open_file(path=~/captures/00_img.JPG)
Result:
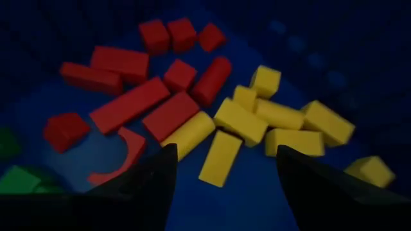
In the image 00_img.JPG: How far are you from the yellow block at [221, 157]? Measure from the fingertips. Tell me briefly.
The yellow block at [221, 157] sits 0.133 metres from the gripper's fingertips.
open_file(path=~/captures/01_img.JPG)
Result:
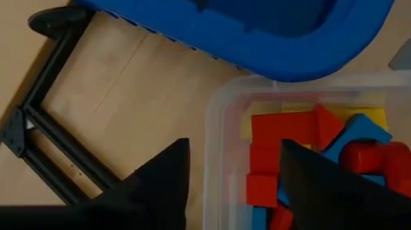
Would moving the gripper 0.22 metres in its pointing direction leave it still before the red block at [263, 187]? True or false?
false
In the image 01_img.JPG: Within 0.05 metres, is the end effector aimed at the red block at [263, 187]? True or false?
false
